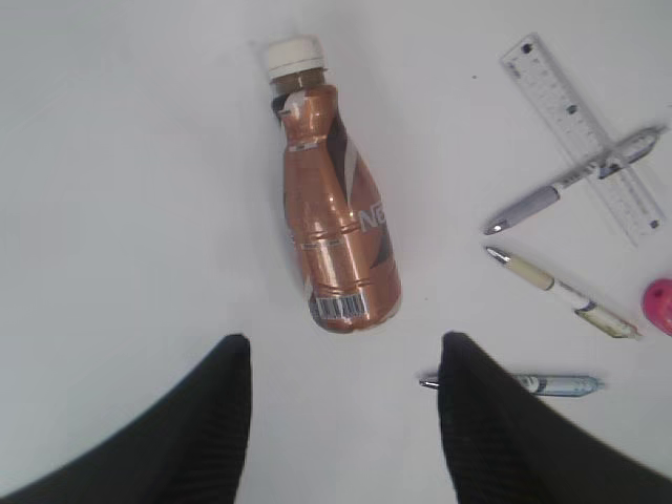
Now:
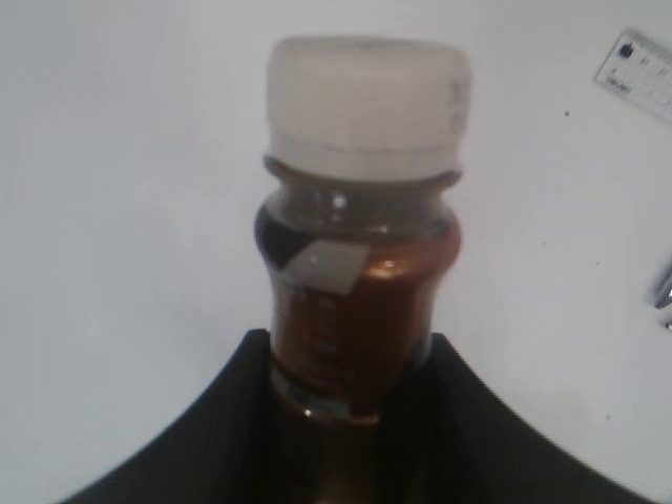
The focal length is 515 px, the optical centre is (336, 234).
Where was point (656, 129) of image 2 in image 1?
[527, 111]
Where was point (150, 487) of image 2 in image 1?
on the gripper
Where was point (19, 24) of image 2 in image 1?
out of view
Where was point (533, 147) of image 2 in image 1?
[446, 94]
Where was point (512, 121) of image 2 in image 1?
[438, 69]
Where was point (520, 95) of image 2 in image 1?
[449, 51]
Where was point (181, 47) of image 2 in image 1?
out of view
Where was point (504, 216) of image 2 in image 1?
[410, 138]
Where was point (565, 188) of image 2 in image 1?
[456, 132]
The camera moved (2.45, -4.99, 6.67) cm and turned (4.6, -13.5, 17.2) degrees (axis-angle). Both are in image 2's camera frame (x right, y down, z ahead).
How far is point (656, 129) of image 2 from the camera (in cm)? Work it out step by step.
Match in image 1: (527, 111)
Lens distortion: small
Without the rotation = (527, 111) rotated by (-4.6, 13.5, -17.2) degrees = (627, 67)
Shift in y = 67 - 129 = -62 px
Pixels from centre = 67 - 234 = -167 px
Depth = (focal length * move down - pixels from centre * move ahead) / shift = (515 * (-4.99) - (-167) * 6.67) / (-62) = (-2569.85 - (-1113.89)) / (-62) = -1455.96 / (-62) = 23.5 cm
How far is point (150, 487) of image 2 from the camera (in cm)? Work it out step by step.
Match in image 1: it moves with the camera, so can't triangulate
Depth ≈ 6.3 cm
